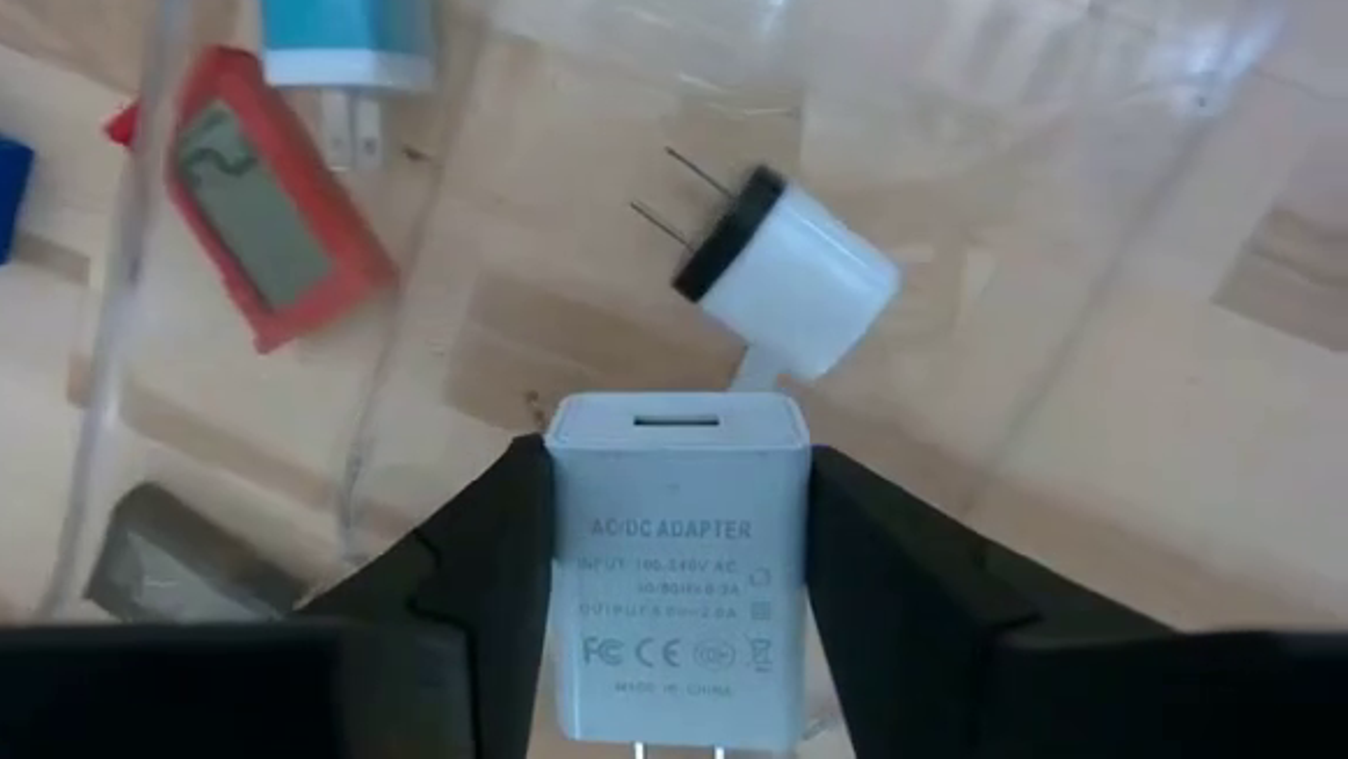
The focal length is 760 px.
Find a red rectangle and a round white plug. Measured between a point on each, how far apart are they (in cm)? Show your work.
Red rectangle: pixel (254, 228), depth ≈ 17.3 cm
Round white plug: pixel (792, 279), depth ≈ 13.1 cm
Difference in the image plane ≈ 11.4 cm
Depth difference = 17.3 - 13.1 = 4.2 cm
Straight-line distance = sqrt(difference in the image plane^2 + depth difference^2) = sqrt(11.4^2 + 4.2^2) = 12.1 cm
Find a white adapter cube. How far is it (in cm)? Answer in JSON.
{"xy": [676, 562], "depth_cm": 9.4}
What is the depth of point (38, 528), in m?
0.219
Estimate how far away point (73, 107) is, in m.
0.185
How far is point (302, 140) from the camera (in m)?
0.174
